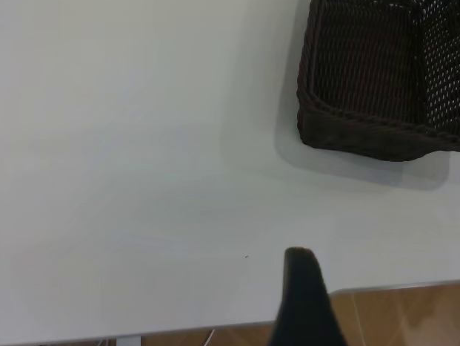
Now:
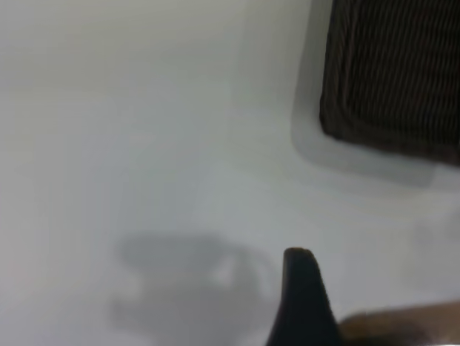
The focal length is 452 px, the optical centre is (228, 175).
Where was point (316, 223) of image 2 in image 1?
[300, 215]
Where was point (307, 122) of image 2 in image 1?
[288, 135]
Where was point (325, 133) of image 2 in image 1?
[303, 142]
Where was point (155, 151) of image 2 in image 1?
[159, 156]
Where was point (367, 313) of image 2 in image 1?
[352, 295]
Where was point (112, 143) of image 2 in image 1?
[123, 150]
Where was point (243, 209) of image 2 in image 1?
[234, 202]
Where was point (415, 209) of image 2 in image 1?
[388, 205]
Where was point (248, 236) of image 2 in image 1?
[239, 225]
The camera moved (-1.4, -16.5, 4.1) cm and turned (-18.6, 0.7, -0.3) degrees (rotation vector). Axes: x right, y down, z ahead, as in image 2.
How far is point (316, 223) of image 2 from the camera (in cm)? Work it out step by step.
In image 1: (300, 215)
Lens distortion: small
Without the rotation = (300, 215) rotated by (18.6, -0.7, 0.3) degrees = (296, 67)
Parallax in y = 67 - 223 = -156 px
Pixels from centre = 67 - 175 = -108 px
Depth = (focal length × move down - pixels from centre × move ahead) / parallax = (452 × (-16.5) - (-108) × 4.1) / (-156) = (-7458 - (-442.8)) / (-156) = -7015.2 / (-156) = 45.0 cm
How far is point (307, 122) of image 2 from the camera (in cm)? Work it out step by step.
In image 1: (288, 135)
Lens distortion: small
Without the rotation = (288, 135) rotated by (18.6, -0.7, 0.3) degrees = (288, -22)
Parallax in y = -22 - 122 = -144 px
Pixels from centre = -22 - 175 = -197 px
Depth = (focal length × move down - pixels from centre × move ahead) / parallax = (452 × (-16.5) - (-197) × 4.1) / (-144) = (-7458 - (-807.7)) / (-144) = -6650.3 / (-144) = 46.2 cm
